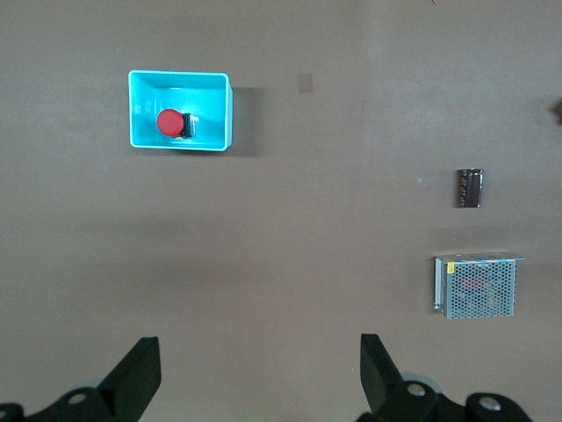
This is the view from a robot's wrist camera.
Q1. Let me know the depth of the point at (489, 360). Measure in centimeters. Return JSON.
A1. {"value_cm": 61.0}

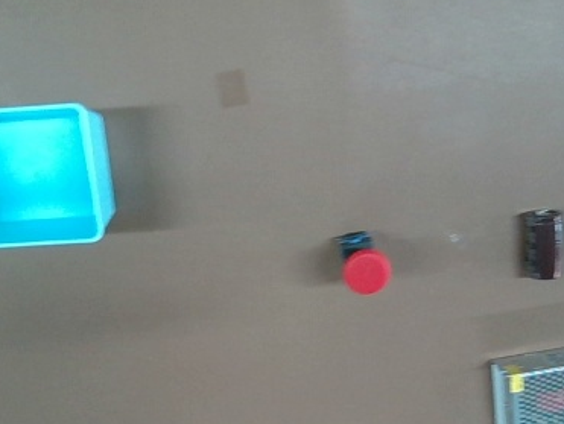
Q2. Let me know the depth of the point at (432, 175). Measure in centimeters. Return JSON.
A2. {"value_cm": 54.6}

